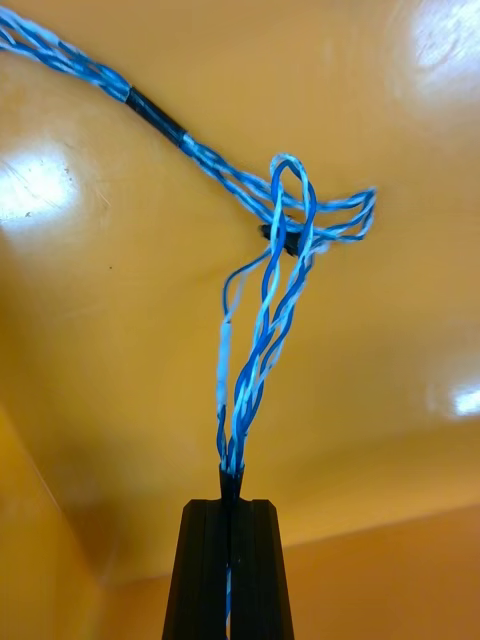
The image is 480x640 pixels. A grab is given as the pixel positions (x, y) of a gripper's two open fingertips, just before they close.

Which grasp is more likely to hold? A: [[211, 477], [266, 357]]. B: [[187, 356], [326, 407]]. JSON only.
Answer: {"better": "A", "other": "misses"}

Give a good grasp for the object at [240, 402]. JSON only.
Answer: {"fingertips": [[227, 473], [256, 363]]}

